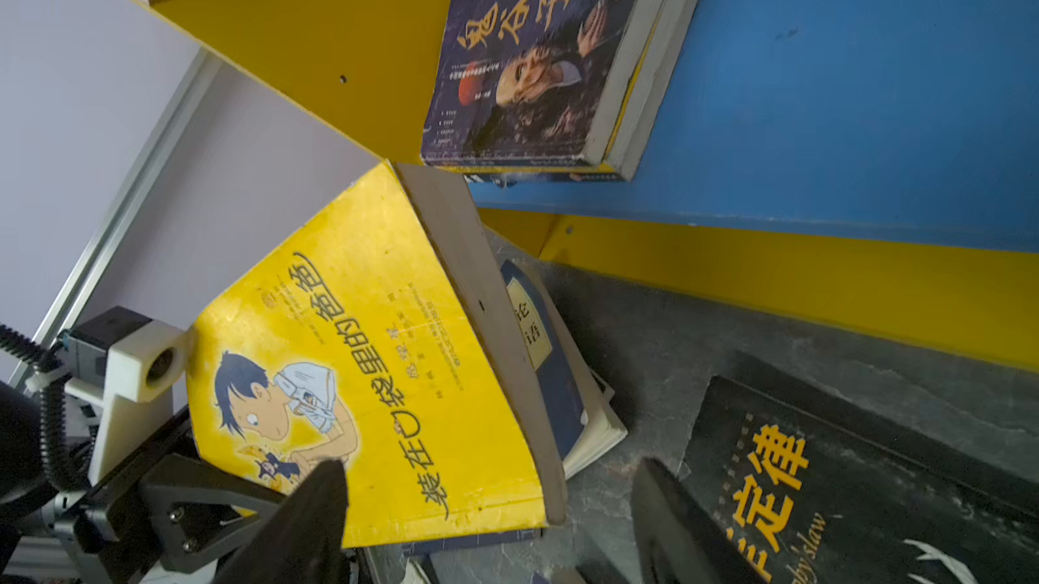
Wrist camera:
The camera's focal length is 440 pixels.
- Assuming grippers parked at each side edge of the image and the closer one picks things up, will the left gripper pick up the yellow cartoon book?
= yes
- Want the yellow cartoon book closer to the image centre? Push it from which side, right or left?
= left
